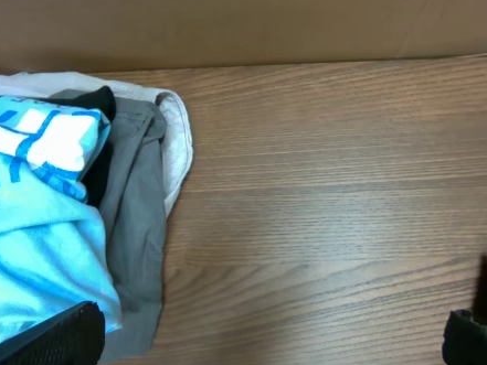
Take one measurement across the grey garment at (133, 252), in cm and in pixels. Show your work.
Actual size: about 25.7 cm
Edges: (133, 100), (133, 355)
Size in the image = 355 - 100 = 255 px
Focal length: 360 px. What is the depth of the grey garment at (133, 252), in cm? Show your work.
Depth = focal length * actual size / size in the image = 360 * 25.7 / 255 = 36.3 cm
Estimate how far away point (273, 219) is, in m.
0.424
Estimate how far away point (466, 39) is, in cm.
43.8
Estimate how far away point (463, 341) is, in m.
0.087
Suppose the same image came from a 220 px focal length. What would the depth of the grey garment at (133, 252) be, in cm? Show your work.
Depth = focal length * actual size / size in the image = 220 * 25.7 / 255 = 22.2 cm
